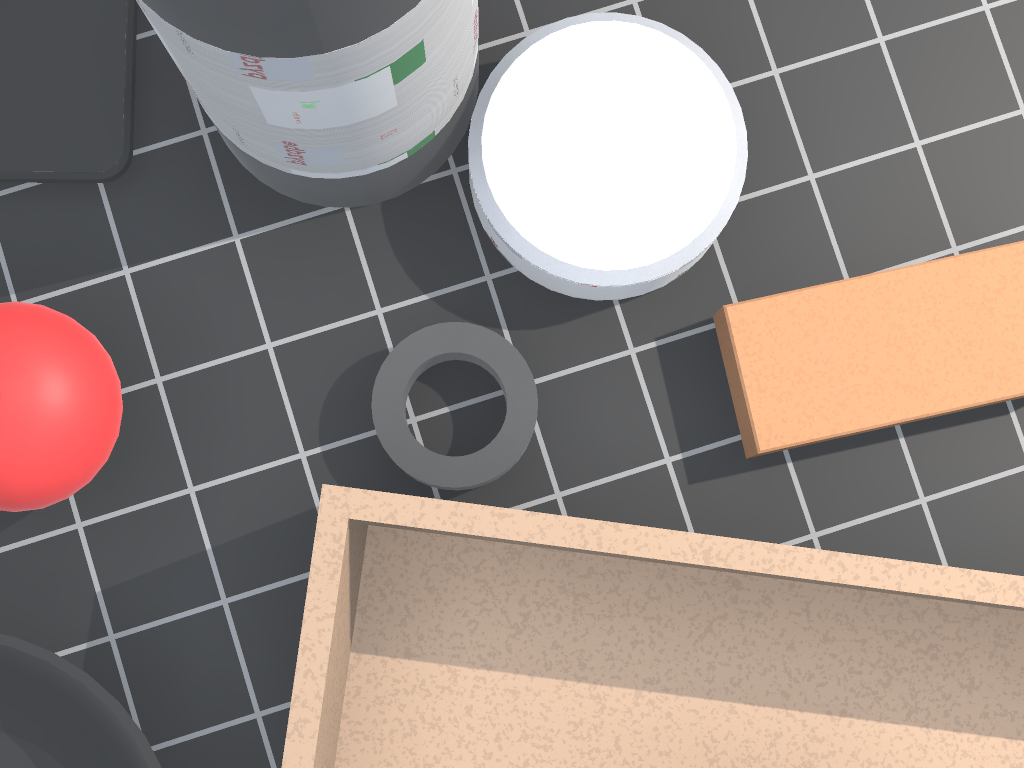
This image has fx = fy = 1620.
The distance between the lens and the can at [606, 155] is 0.488 m.
Relative to the camera, the spot at [105, 147] sits at a depth of 0.513 m.
The distance between the camera and the spot at [657, 201] comes out to 0.486 m.
The depth of the spot at [463, 568] is 0.505 m.
The distance from the can at [606, 155] to the spot at [486, 31] is 0.071 m.
The straight-line distance between the spot at [999, 88] and the spot at [657, 201] is 0.129 m.
